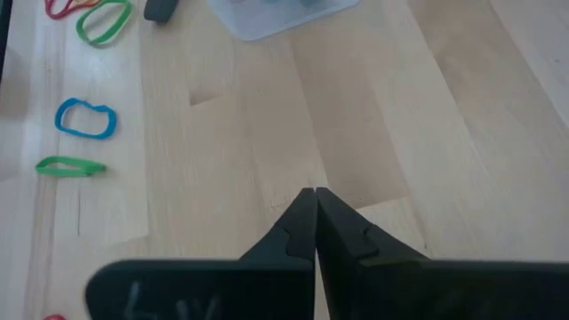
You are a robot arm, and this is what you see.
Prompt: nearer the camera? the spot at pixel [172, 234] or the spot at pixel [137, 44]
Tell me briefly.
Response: the spot at pixel [172, 234]

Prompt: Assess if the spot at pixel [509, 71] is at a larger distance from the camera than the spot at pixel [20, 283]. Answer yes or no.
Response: no

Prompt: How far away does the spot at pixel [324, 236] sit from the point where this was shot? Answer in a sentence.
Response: It's roughly 8.7 cm from the lens.

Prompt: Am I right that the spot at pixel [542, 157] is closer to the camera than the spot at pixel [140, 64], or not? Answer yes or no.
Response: yes

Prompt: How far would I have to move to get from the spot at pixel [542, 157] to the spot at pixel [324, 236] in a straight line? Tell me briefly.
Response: Roughly 15.9 cm.

